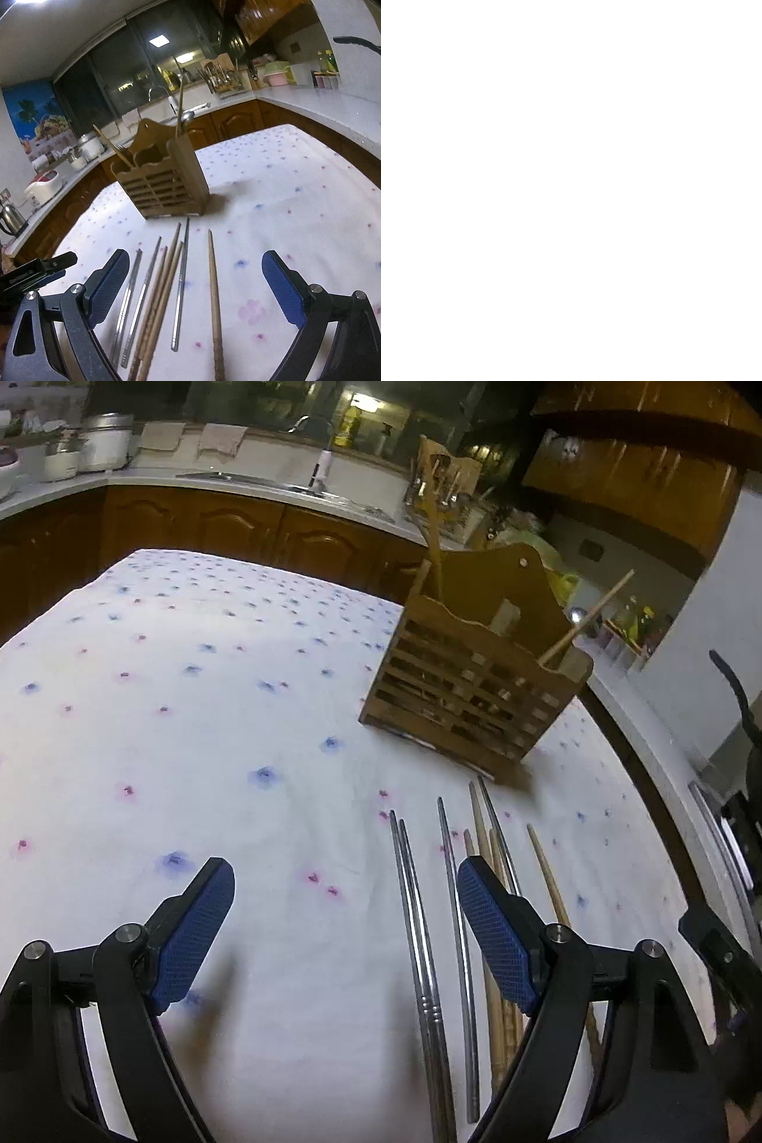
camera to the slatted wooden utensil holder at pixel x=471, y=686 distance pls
About 260 mm

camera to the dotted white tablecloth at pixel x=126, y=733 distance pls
About 191 mm

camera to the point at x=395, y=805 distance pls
About 247 mm

